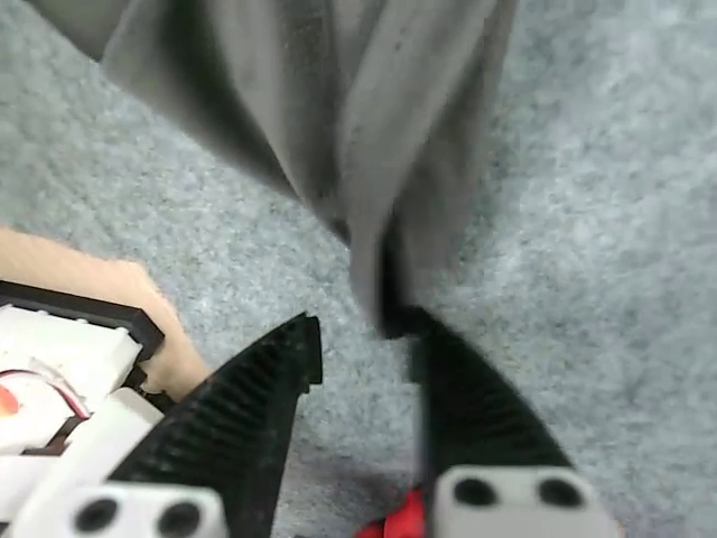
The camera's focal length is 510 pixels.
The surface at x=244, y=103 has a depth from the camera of 11.0 cm.
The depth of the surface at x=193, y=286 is 14.7 cm.
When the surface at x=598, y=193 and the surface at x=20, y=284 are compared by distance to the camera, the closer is the surface at x=598, y=193.
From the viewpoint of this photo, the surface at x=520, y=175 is 10.6 cm away.
